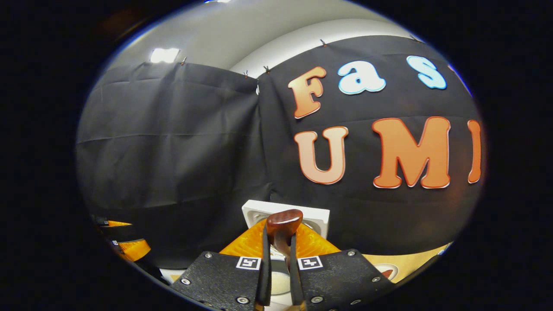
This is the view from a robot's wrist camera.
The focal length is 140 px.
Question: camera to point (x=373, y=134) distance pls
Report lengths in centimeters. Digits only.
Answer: 43.5

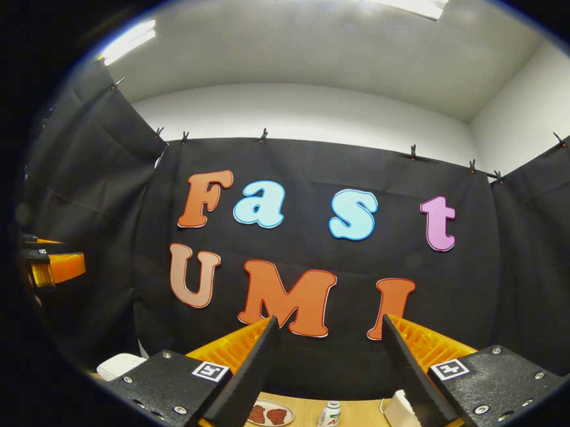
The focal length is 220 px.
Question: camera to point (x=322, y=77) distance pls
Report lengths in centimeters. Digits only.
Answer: 182.9

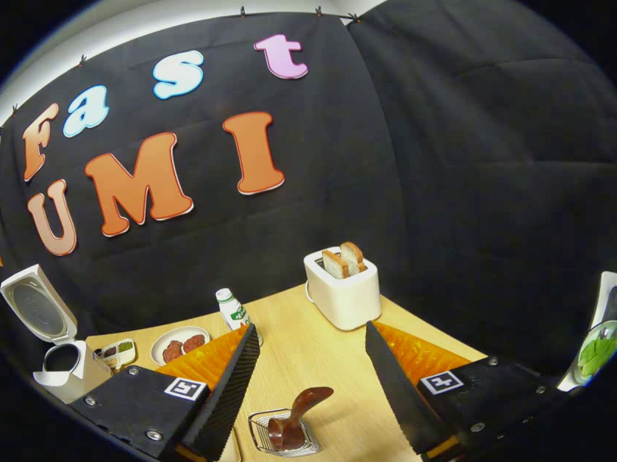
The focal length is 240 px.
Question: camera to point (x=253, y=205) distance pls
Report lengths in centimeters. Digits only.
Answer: 74.4

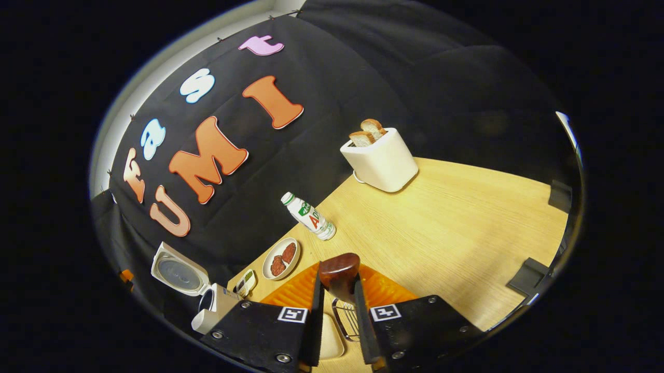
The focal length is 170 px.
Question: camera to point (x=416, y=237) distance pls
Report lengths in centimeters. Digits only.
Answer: 28.2

